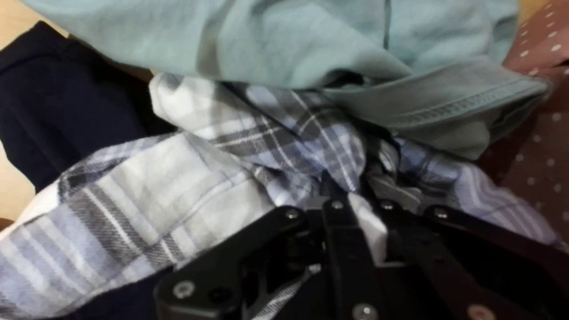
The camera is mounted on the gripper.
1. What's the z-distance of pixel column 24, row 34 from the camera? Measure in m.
0.195 metres.
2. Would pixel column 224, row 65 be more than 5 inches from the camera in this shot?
Yes.
